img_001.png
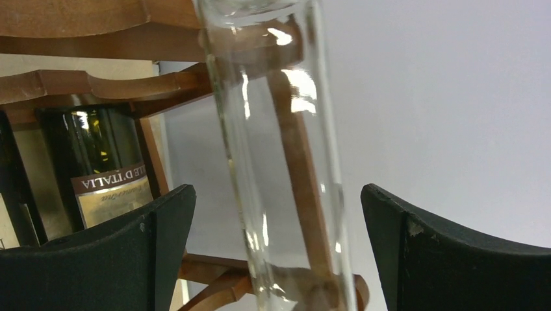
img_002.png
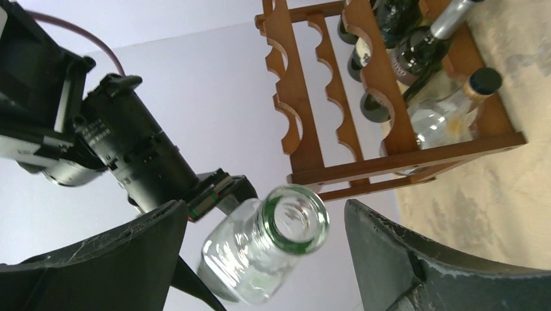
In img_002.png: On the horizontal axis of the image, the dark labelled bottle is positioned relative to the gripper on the right.
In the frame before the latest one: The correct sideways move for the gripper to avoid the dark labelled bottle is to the right.
